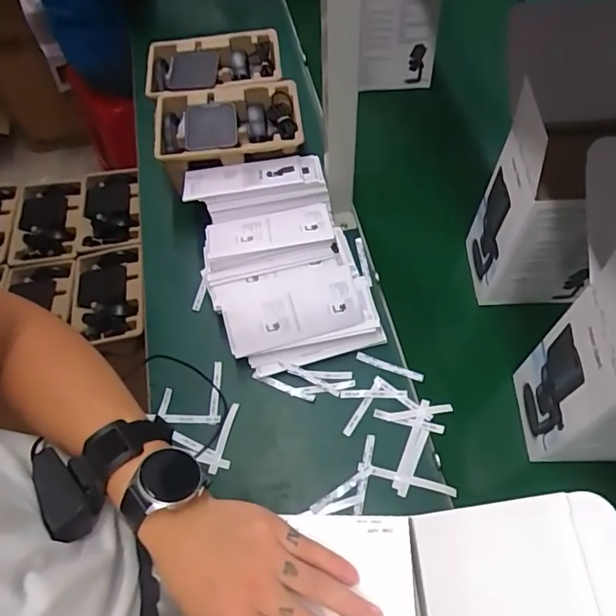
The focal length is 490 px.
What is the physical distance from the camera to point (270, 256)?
2.289ft

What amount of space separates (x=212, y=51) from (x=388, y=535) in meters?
0.85

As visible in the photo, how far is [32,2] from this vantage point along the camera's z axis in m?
1.48

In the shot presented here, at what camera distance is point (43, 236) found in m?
1.09

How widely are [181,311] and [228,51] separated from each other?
485mm

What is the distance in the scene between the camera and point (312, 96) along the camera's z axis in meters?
0.91

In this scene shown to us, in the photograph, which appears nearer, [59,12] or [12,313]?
[12,313]

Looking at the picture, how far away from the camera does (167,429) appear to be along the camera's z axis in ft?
1.32

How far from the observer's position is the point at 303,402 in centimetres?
65.7

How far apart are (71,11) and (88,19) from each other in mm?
41

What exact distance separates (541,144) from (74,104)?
5.758 feet

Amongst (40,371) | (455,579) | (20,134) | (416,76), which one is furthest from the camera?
(20,134)

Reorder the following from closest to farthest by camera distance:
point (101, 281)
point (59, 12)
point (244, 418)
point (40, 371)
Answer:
1. point (40, 371)
2. point (244, 418)
3. point (101, 281)
4. point (59, 12)

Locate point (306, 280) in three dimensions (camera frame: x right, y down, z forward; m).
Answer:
(-0.002, -0.038, 0.686)

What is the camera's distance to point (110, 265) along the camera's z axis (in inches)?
41.16

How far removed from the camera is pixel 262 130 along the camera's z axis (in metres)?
0.79

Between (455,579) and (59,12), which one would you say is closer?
(455,579)

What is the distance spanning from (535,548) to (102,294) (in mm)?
920

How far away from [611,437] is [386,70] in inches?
29.05

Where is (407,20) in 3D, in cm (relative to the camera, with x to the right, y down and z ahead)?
(17.0, -49.0, 84.3)

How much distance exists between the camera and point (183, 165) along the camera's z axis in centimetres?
76.1

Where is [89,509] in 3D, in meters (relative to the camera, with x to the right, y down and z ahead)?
(-0.162, 0.149, 0.366)

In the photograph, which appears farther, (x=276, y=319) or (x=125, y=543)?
(x=276, y=319)
